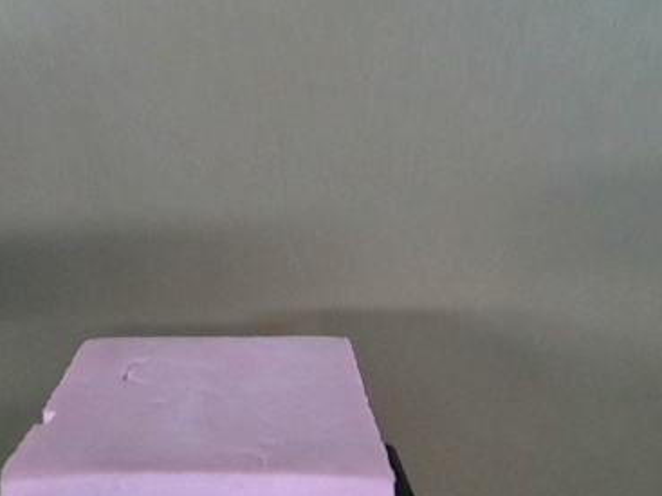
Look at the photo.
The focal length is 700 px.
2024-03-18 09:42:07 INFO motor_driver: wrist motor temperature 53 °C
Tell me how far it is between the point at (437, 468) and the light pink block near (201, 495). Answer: 127 mm
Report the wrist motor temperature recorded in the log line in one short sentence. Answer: The wrist motor temperature was 53 °C.
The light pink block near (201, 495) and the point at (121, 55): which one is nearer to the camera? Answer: the light pink block near (201, 495)
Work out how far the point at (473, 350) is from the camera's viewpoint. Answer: 215 mm
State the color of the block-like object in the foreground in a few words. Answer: Light pink
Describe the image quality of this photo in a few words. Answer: Dim, soft and slightly grainy
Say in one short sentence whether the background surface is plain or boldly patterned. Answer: The background surface is plain, with only soft shadows across it.
